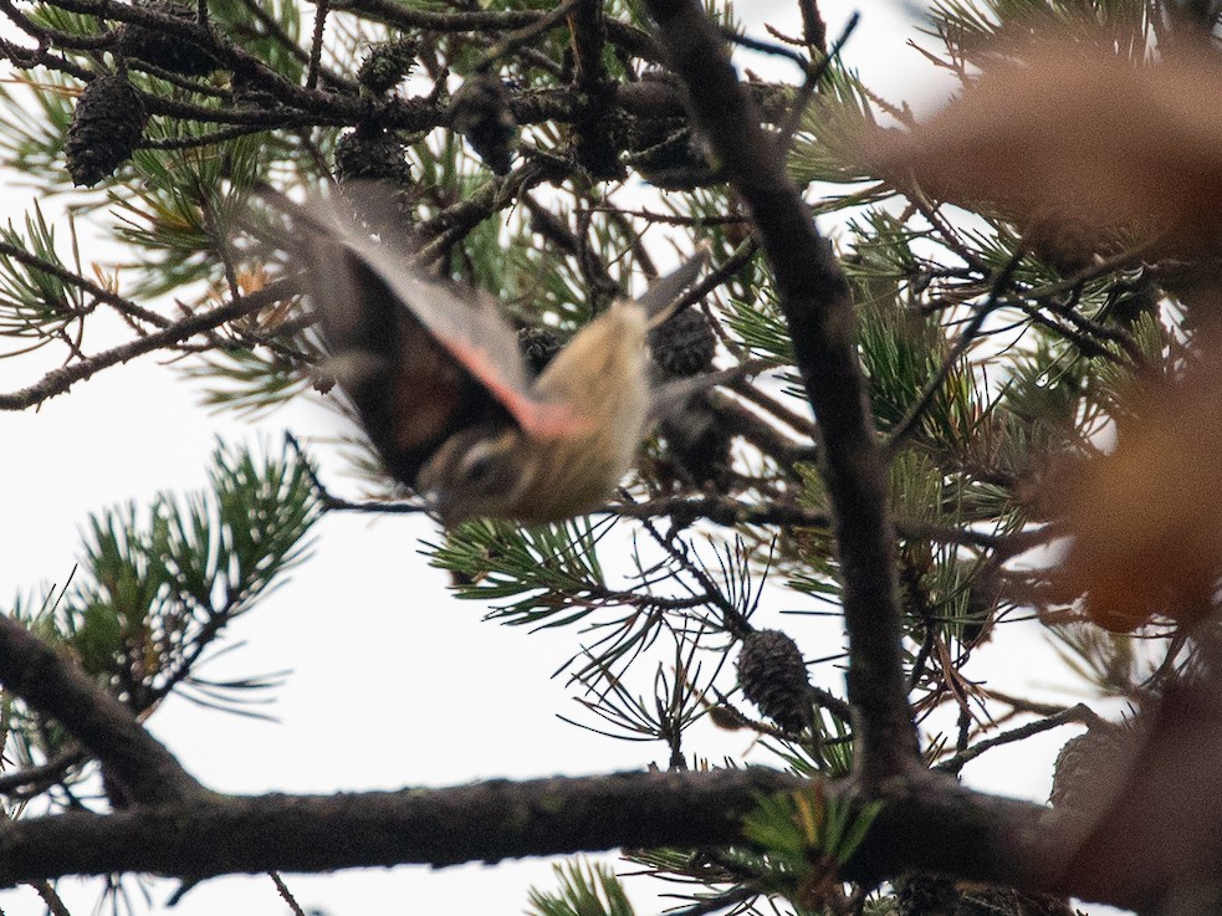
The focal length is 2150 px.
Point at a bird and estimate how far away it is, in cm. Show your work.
Position in the image: (477, 377)
Edges: (292, 254), (633, 460)
Size in pixels = √((633 − 292)² + (460 − 254)²) = 398 px
True size ≈ 13.4 cm
Distance = focal length × true size ÷ size in pixels = 2150 × 13.4 ÷ 398 = 72.4 cm
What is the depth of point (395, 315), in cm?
69.8
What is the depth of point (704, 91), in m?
0.624
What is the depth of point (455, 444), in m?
0.725
